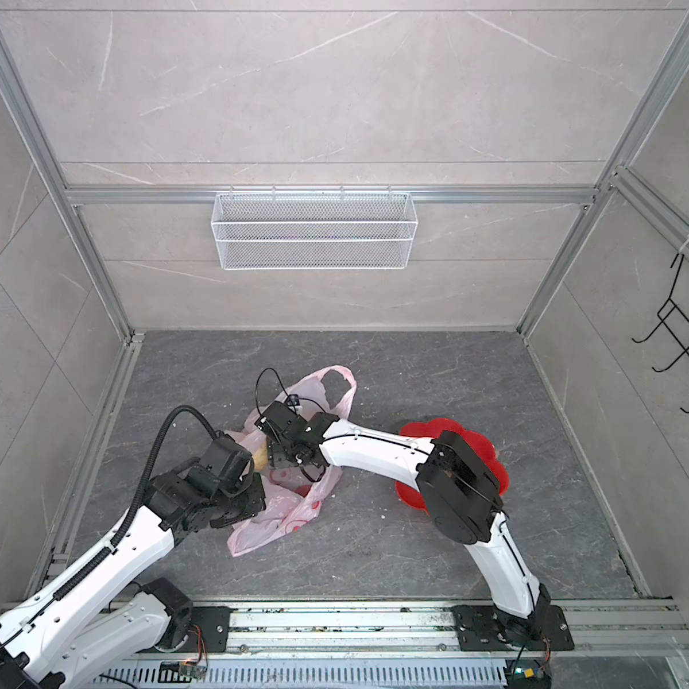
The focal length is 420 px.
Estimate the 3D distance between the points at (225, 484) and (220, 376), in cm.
55.1
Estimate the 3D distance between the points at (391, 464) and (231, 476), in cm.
23.0
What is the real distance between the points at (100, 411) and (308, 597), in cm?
71.5
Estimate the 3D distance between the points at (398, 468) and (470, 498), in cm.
9.8
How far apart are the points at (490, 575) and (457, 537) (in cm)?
12.3
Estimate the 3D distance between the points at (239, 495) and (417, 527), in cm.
43.8
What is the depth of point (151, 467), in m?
0.552
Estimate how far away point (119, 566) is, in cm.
46.7
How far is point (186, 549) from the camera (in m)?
0.841
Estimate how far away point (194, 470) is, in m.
0.597
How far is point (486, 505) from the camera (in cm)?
55.2
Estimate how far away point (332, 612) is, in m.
0.780
